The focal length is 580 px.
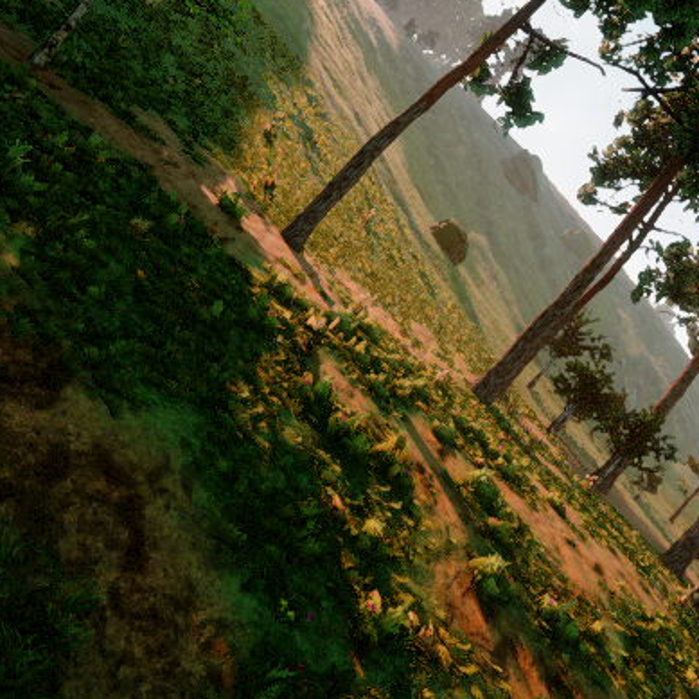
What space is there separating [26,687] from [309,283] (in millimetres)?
11664

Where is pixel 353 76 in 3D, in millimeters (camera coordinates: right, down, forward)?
(398, -26733, 53302)

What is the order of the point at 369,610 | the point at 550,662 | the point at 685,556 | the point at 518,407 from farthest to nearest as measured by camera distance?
the point at 518,407, the point at 685,556, the point at 550,662, the point at 369,610

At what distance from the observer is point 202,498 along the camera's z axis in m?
5.29

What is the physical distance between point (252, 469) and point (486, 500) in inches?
206

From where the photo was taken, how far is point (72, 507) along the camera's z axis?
432 cm

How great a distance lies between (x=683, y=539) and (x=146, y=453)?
26.4 m

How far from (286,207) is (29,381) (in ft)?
57.5

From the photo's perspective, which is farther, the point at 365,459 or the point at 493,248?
the point at 493,248

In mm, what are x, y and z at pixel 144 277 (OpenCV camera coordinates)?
(-2471, -916, 7171)

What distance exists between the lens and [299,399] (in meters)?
7.92

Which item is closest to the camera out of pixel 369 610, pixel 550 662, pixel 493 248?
pixel 369 610

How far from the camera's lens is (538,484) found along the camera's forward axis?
14.9 metres

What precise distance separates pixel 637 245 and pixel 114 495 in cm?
2885

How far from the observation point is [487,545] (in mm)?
8864

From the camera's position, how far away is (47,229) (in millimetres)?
6243

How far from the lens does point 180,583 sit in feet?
15.1

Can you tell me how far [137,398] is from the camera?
17.7 ft

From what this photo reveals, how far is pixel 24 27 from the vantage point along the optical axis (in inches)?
474

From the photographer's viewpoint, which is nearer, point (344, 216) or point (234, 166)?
point (234, 166)

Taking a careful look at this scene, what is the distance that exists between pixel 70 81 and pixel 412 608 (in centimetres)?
1169

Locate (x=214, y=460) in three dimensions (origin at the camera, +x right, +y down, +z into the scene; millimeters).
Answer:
(-1210, 982, 5565)

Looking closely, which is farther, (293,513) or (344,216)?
(344,216)
